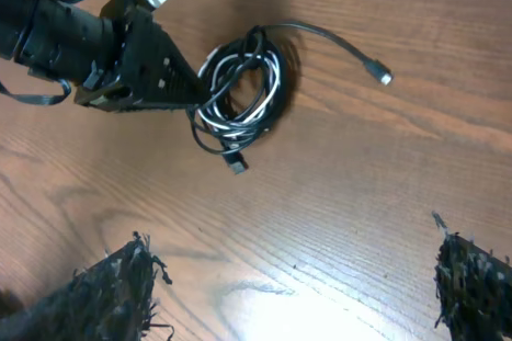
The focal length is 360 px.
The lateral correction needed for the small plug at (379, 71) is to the right.
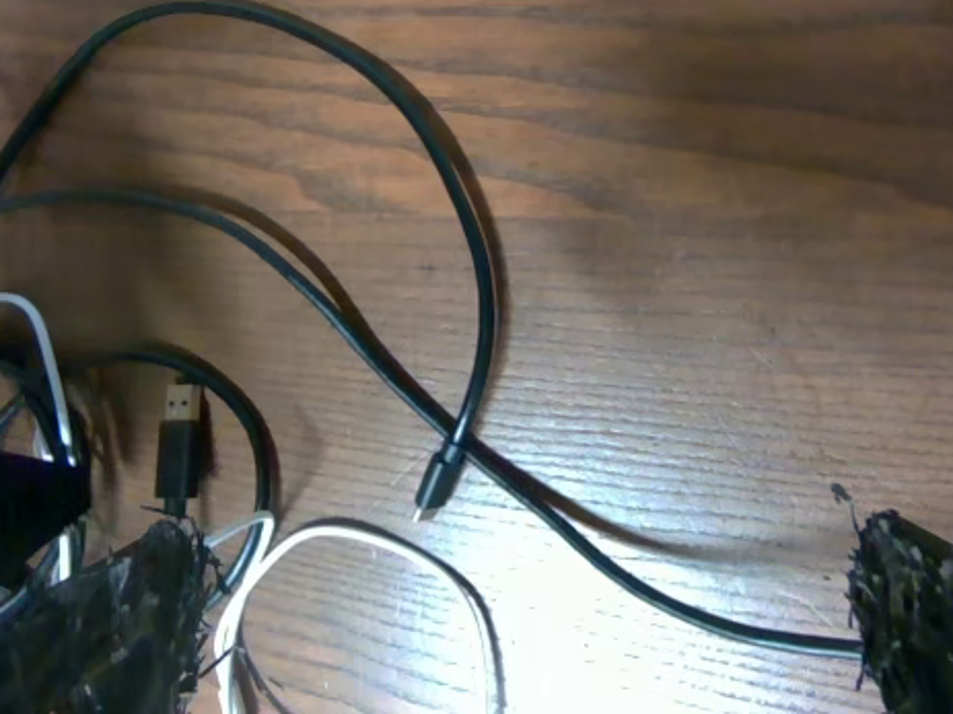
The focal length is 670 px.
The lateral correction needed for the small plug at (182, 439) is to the left.
